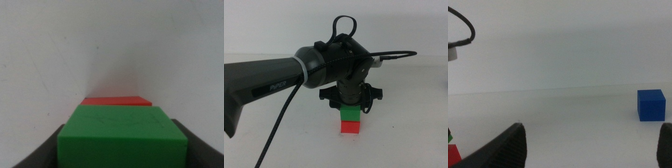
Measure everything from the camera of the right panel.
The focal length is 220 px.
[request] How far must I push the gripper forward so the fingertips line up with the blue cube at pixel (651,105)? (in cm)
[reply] The blue cube at pixel (651,105): 30.1 cm.
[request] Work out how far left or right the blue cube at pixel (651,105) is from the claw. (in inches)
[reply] Just about 5.3 in right.
